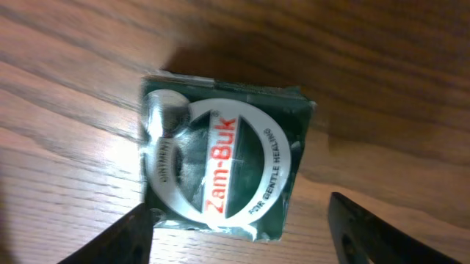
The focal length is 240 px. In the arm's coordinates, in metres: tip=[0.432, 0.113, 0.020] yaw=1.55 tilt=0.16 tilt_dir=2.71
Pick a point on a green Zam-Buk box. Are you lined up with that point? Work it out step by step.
Green Zam-Buk box: at (224, 172)
Where the gripper would land: (232, 218)
Error right in the picture ~ -0.002 m
Error up in the picture ~ 0.023 m
Picture right, in the arm's axes = (cos(yaw), sin(yaw)) = (cos(1.55), sin(1.55)) = (0.021, 1.000)
Picture up, in the arm's axes = (-sin(yaw), cos(yaw)) = (-1.000, 0.021)
Move = error right * picture right + error up * picture up = -0.002 * (0.021, 1.000) + 0.023 * (-1.000, 0.021) = (-0.023, -0.002) m
Goal = tip + move = (0.432, 0.113) + (-0.023, -0.002) = (0.409, 0.111) m
Distance to move = sqrt((-0.023)**2 + (-0.002)**2) = 0.023 m
Lined up (within 0.02 m)? 0.023 >= 0.02, so no
